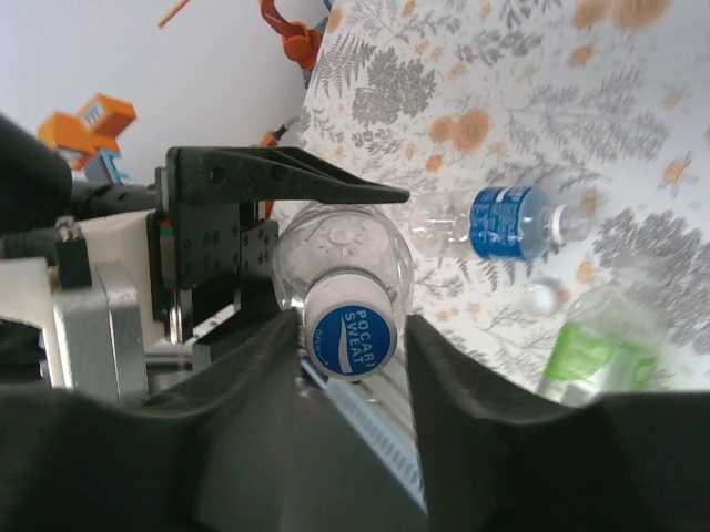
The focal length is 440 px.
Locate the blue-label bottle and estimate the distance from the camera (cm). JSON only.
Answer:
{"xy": [505, 222], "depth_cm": 35.4}

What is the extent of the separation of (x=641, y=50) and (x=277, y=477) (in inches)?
16.06

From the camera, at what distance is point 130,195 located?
0.722 ft

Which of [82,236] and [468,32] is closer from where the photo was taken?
[82,236]

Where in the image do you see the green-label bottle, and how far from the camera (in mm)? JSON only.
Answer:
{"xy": [594, 345], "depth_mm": 296}

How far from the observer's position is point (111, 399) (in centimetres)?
14.4

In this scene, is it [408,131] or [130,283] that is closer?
[130,283]

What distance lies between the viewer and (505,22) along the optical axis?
44.3cm

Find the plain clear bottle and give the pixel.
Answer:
(338, 249)

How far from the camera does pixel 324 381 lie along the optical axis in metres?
0.62

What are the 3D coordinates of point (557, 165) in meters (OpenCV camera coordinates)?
(0.179, -0.088, 0.387)

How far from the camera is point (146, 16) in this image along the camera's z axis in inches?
24.21

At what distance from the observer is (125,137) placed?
65.7 centimetres

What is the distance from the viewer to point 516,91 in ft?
1.40

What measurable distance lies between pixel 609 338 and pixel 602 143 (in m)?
0.17

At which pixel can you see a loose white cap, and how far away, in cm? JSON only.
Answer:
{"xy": [540, 297], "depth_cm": 38.7}

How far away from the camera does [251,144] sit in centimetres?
77.6

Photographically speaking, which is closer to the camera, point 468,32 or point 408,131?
point 468,32

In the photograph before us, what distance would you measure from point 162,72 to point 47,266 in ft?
2.07

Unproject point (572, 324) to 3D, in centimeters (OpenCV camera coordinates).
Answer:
(15.7, 4.4, 31.7)

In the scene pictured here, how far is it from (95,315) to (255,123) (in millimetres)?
693
